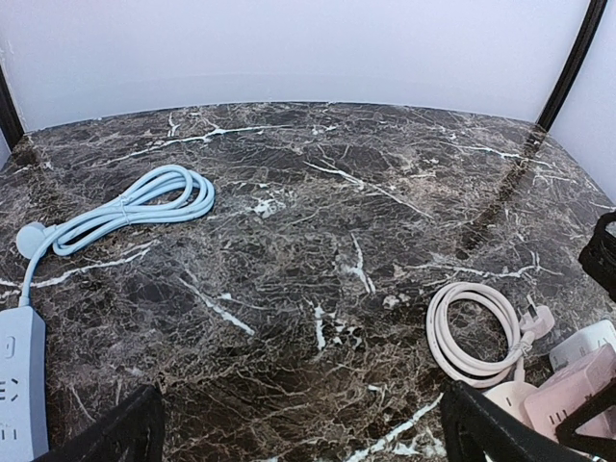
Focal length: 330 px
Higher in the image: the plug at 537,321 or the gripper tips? the plug at 537,321
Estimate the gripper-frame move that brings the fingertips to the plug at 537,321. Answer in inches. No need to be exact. 8 in to the right, 3 in down and 5 in forward
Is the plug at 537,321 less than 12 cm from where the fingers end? no
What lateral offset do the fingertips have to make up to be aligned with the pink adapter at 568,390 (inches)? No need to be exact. 7 in to the right
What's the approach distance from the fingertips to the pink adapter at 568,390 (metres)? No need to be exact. 0.03 m
